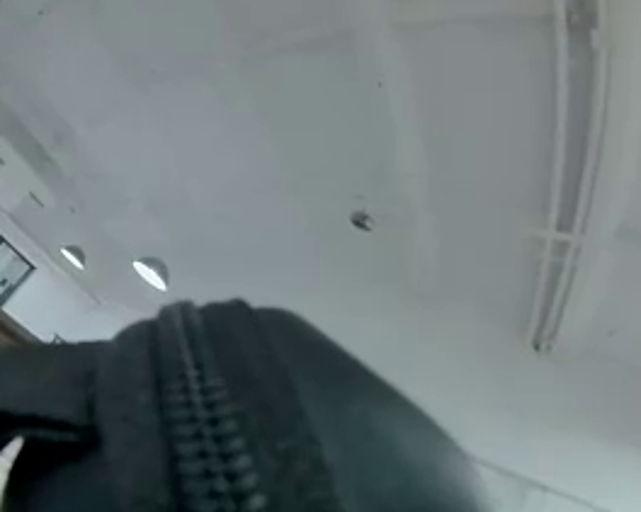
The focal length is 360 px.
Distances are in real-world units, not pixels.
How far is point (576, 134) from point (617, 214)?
2.000ft

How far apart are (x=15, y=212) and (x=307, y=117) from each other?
534.5cm

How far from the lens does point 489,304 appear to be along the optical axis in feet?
11.84

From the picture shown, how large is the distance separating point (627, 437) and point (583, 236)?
1839 millimetres

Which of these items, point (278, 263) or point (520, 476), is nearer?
point (520, 476)

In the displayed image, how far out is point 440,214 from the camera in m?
3.28

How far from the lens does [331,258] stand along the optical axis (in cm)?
449.4

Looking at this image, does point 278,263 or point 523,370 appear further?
point 278,263

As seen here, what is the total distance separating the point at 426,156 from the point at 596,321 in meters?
2.00

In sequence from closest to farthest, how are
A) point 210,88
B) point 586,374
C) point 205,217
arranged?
point 586,374 → point 210,88 → point 205,217

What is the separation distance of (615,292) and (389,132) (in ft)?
7.13

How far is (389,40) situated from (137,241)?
5.41 m

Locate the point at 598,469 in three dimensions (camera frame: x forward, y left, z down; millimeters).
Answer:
(2342, -2421, 1620)

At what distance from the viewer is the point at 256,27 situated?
2.91 m

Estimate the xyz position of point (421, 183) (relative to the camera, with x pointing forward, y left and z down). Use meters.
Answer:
(3.186, -0.849, -0.635)

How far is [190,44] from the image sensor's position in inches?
129.27

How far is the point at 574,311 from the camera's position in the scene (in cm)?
278.0

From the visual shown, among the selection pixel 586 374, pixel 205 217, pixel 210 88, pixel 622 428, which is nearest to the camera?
pixel 622 428

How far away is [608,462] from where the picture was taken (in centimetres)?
234.9

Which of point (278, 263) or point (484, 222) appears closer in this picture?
point (484, 222)

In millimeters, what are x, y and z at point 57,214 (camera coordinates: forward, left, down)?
(5800, 4619, -981)

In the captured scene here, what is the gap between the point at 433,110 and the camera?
106.37 inches

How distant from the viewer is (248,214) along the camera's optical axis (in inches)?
183.18
